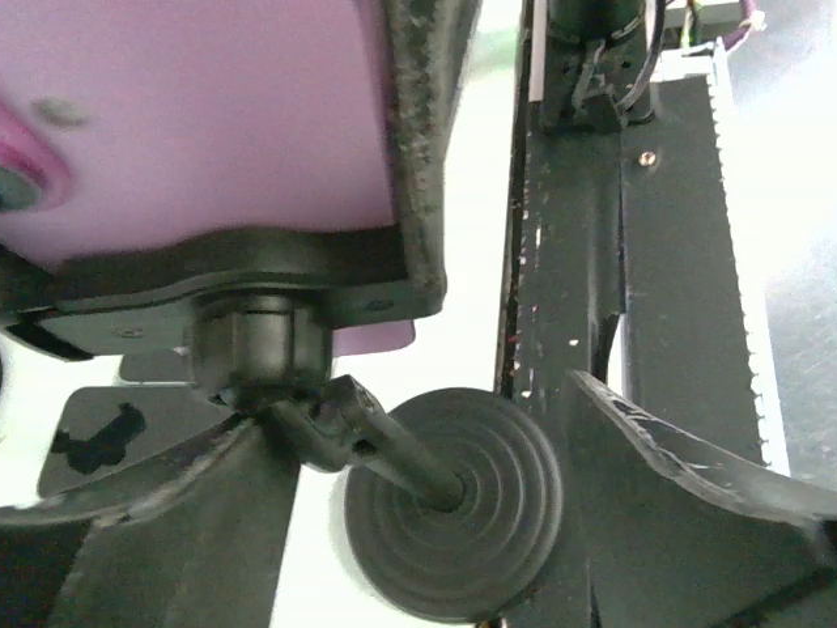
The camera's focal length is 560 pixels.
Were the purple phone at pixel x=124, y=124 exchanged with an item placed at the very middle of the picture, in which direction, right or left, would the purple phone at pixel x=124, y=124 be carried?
right

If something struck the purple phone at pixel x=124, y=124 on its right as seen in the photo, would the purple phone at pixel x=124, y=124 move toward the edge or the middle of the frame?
the edge

